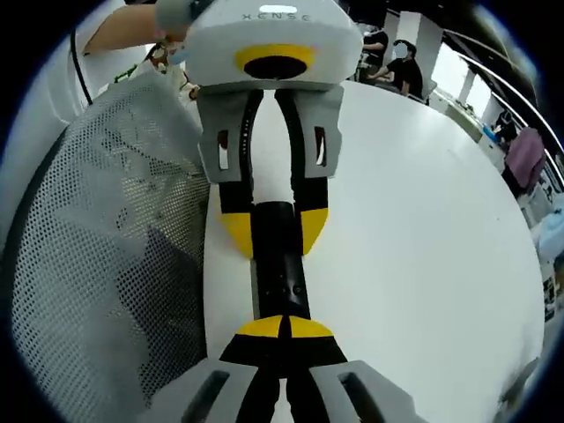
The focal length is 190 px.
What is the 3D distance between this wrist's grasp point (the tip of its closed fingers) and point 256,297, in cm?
3.8

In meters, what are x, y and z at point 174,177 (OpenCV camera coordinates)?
(-0.121, -0.053, 0.177)

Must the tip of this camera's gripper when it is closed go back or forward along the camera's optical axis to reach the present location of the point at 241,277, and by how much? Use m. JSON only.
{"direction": "forward", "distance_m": 0.026}

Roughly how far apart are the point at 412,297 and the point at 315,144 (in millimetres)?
170

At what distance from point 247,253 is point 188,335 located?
96mm

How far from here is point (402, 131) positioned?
32.1 cm

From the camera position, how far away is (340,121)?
30.7cm

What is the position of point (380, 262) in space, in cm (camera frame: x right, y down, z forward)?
(9.6, 3.7, 16.5)

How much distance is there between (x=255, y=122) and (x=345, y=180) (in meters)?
0.191

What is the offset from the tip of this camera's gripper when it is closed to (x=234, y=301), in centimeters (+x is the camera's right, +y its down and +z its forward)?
(-5.2, 0.9, 1.4)

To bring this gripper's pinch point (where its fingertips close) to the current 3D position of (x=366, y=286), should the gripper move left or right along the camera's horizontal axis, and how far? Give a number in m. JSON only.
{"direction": "right", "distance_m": 0.064}

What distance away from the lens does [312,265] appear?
16.2 cm

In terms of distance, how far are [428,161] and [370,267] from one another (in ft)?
0.934

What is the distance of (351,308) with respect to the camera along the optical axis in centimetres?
14.1

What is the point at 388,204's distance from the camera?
0.203 meters

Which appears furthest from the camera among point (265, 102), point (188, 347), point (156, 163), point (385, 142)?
point (265, 102)

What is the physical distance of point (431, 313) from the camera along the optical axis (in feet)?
0.437

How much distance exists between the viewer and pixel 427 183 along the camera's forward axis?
233 mm

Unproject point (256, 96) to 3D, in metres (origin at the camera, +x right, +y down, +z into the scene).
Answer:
(-0.017, -0.080, 0.095)

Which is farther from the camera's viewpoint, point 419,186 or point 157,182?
point 419,186

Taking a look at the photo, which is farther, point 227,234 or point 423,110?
point 423,110

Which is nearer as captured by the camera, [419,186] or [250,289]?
[250,289]

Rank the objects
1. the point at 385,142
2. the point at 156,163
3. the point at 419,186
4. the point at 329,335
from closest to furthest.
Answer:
the point at 329,335, the point at 156,163, the point at 419,186, the point at 385,142

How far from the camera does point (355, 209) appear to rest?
0.643 feet

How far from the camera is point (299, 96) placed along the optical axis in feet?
0.295

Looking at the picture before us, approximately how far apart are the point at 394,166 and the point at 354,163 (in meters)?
0.074

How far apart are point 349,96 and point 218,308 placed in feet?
1.834
